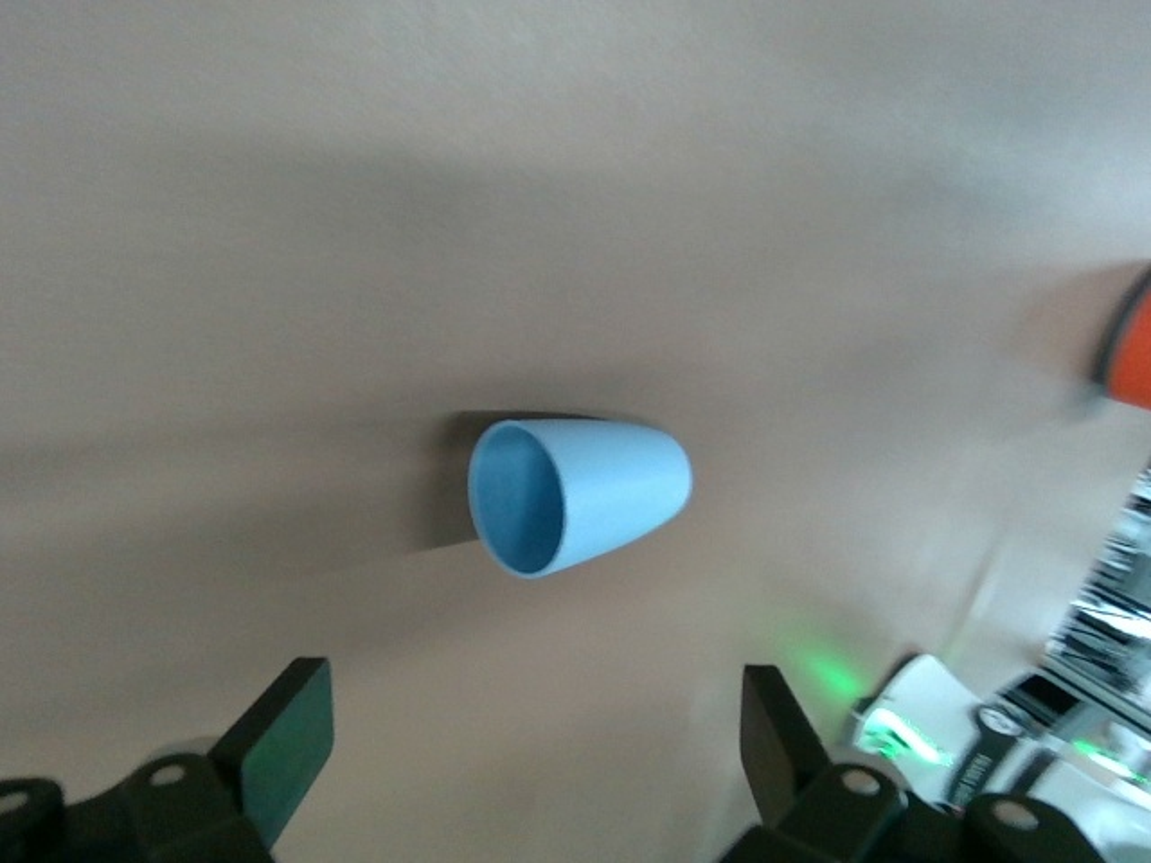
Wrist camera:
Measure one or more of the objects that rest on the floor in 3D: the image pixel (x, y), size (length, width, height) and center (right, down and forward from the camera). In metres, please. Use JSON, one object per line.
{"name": "light blue cup", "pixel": [547, 497], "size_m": [0.113, 0.069, 0.077], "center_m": [0.004, 0.016, 0.355]}

